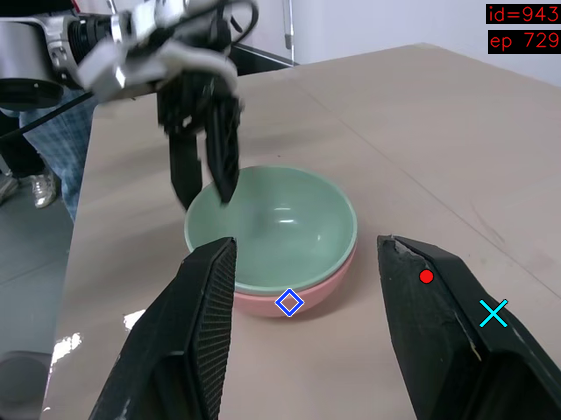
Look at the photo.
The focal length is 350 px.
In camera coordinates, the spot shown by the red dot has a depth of seven centimetres.
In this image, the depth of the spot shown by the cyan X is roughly six centimetres.
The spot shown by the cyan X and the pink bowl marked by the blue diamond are eighteen centimetres apart.
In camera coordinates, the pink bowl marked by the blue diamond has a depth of twenty-four centimetres.
